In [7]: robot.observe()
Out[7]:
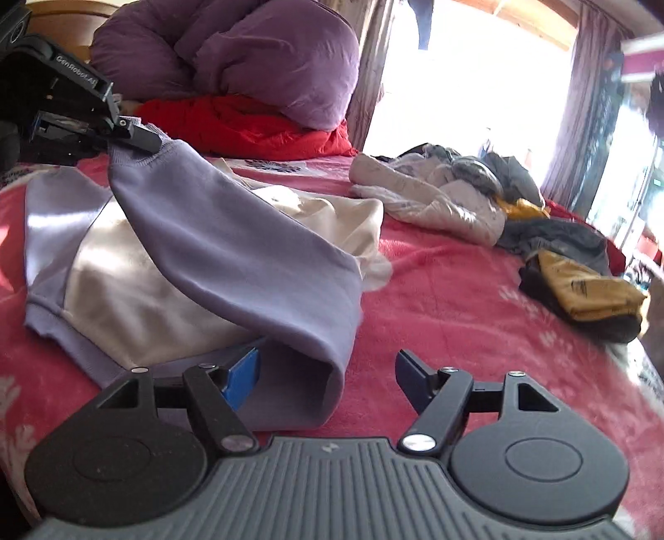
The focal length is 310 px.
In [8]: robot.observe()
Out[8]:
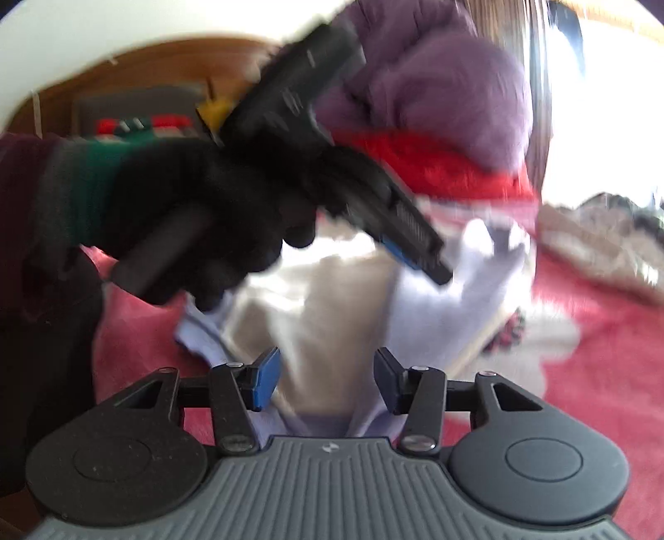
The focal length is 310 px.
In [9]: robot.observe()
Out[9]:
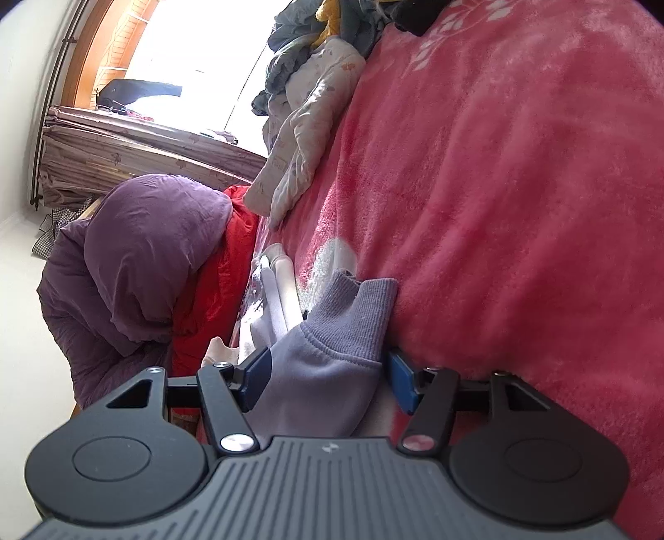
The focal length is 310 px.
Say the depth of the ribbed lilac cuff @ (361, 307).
146 millimetres.
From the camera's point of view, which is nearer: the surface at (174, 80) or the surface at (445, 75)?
The surface at (445, 75).
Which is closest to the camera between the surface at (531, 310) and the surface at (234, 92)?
The surface at (531, 310).
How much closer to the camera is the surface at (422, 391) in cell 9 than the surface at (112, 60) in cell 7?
442 millimetres.
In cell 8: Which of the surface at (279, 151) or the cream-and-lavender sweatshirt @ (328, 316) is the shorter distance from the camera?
The surface at (279, 151).
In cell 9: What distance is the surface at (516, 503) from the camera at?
34 millimetres.
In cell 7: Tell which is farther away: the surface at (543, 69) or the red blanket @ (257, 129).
The surface at (543, 69).
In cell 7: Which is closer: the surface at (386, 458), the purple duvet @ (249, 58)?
The surface at (386, 458).
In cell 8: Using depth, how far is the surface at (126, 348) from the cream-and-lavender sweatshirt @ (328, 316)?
167 millimetres.
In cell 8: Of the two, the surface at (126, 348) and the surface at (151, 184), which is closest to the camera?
The surface at (151, 184).
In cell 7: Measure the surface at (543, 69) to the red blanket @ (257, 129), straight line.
3498 millimetres.
